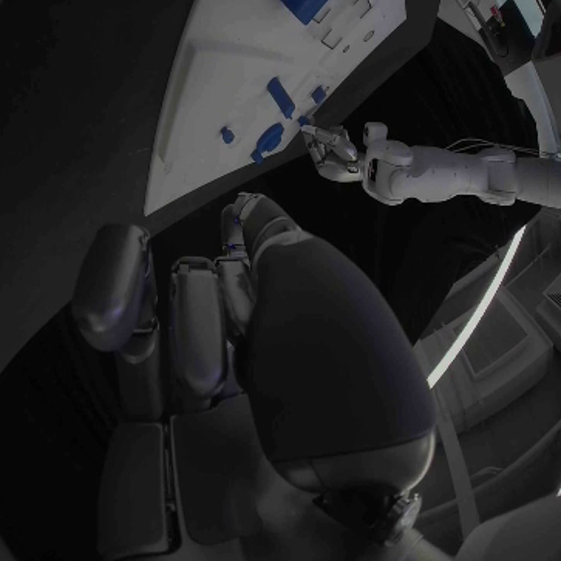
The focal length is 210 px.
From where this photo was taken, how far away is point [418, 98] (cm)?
In camera coordinates, point [418, 98] has a depth of 84.4 cm.

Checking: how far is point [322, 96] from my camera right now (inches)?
The z-distance from the camera to point [322, 96] is 11.7 in.

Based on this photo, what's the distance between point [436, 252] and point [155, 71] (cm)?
The distance of point [436, 252] from point [155, 71] is about 131.7 cm.

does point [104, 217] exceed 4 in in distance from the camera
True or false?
True.

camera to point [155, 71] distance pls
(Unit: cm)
In camera coordinates, point [155, 71] has a depth of 10.7 cm.

